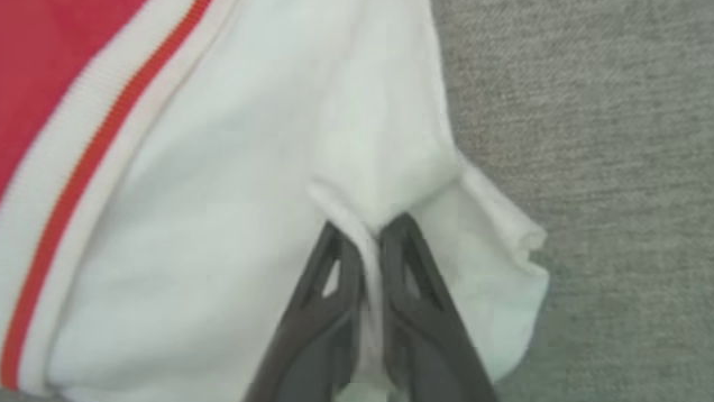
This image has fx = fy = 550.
Compute the depth of the white sleeve at pixel (259, 144) in camera coordinates. Round it.
Answer:
Around 10cm.
Quick one: depth of the point at (659, 62)? Round it.
Answer:
Depth: 10cm.
Report the depth value at the point at (57, 6). Round it.
Answer:
Somewhere near 11cm.
Less than 6cm from the camera: is that where the point at (483, 273) is? Yes or no?
Answer:
no
camera to the point at (98, 303) distance pls
Round it.
Answer:
Roughly 11cm.
What distance is the point at (664, 113) from the camera at? Round it.
Answer:
Its depth is about 10cm.
Say the depth of the point at (431, 25). Round it.
Answer:
Maybe 10cm.
What's the camera's distance to the point at (262, 175)? Round it.
Answer:
Roughly 10cm.
